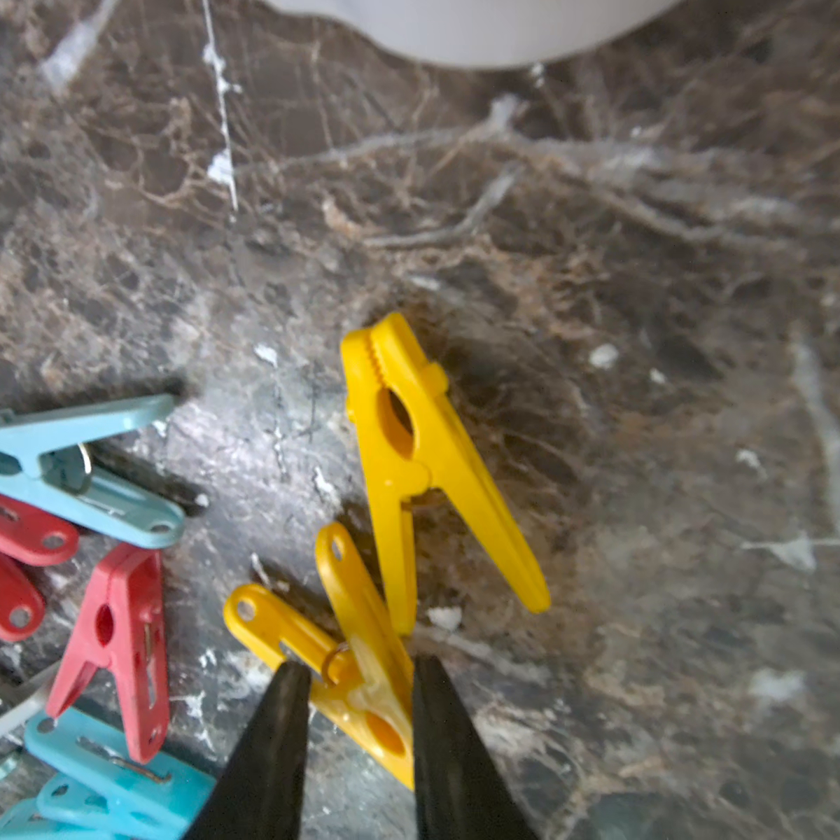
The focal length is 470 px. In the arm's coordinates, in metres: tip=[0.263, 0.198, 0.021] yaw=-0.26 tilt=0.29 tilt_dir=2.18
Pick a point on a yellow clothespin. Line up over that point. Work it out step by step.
Yellow clothespin: pixel (364, 698)
Going straight down, the gripper lands at: (360, 685)
Offset right in the picture: about 0.001 m
Offset up in the picture: about -0.002 m
Picture right, in the arm's axes = (cos(yaw), sin(yaw)) = (cos(-0.26), sin(-0.26)) = (0.966, -0.257)
Picture up, in the arm's axes = (-sin(yaw), cos(yaw)) = (0.257, 0.966)
Move = offset right * picture right + offset up * picture up = 0.001 * (0.966, -0.257) + (-0.002) * (0.257, 0.966) = (0.000, -0.002) m
Target = tip + move = (0.263, 0.198) + (0.000, -0.002) = (0.263, 0.196) m
Distance to move = sqrt(0.000^2 + (-0.002)^2) = 0.002 m
Lined up to begin with (within 0.02 m)? 0.002 < 0.02, so yes
